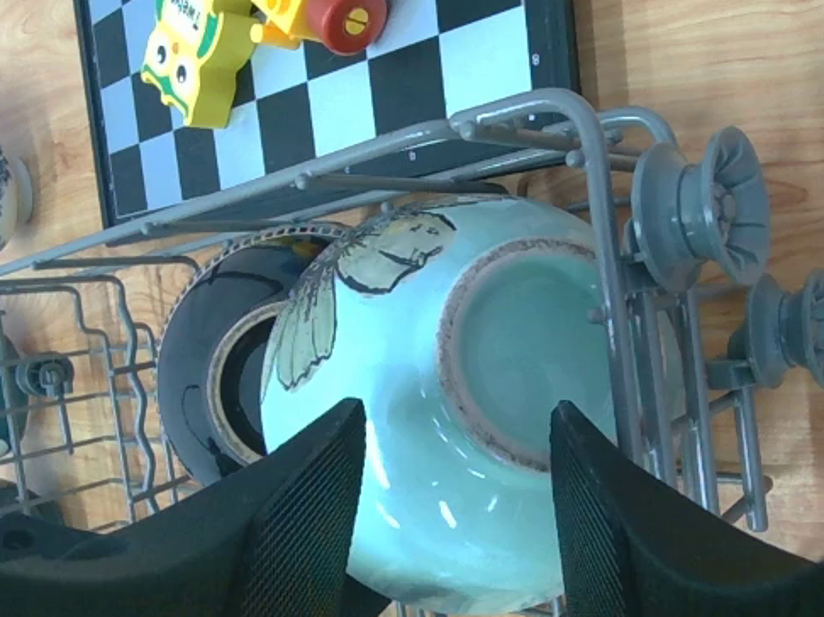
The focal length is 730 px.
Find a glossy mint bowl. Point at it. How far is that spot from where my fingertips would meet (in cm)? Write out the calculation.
Where the fingertips would meet: pixel (455, 415), depth ≈ 14.9 cm
Glossy mint bowl: pixel (434, 324), depth ≈ 16.8 cm
Ahead = object depth − fingertip depth = 16.8 − 14.9 = 1.9 cm
Right of the fingertips ≈ -0.6 cm
Down from the fingertips ≈ -1.8 cm
Straight-line distance = √(ahead² + right² + down²) = √(1.9² + (-0.6)² + (-1.8)²) = 2.7 cm
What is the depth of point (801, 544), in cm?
21.4
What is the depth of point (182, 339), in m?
0.230
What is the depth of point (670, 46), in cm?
22.1
